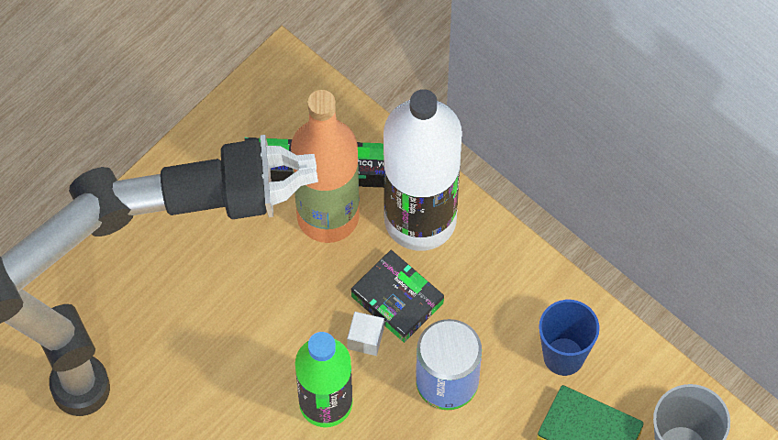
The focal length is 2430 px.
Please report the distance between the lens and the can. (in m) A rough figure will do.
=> 2.7
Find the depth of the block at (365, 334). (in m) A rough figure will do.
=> 2.8
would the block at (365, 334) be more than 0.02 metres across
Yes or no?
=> yes
